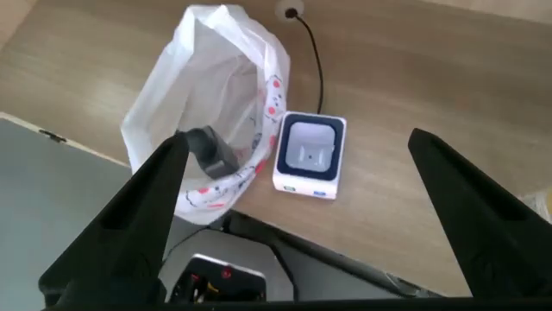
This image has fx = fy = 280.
**Question:** Can you tell how far the scanner at (308, 155) is from the camera (cm)? Reply in plain English.
**Answer:** 40 cm, roughly.

**Question:** Depth comparison between pixel (410, 250) and the bag at (172, 103): which is farther? Reply in plain English.
**Answer:** I think the bag at (172, 103).

**Question:** Tell me: pixel (68, 168) or pixel (134, 152), which is nearer the camera? Reply in plain English.
**Answer:** Pixel (134, 152) is closest.

**Question:** Quick check: how far is pixel (410, 250) from the bag at (172, 103) (cm)? Reply in plain English.
**Answer:** Around 44 cm, point to point.

**Question:** What depth does the camera see pixel (215, 48) at (cm)? Reply in plain English.
**Answer:** Its depth is about 50 cm.

**Question:** Work out how far pixel (476, 90) is from the camera's viewpoint. Use cm. Reply in plain English.
**Answer:** I'd say 45 cm.

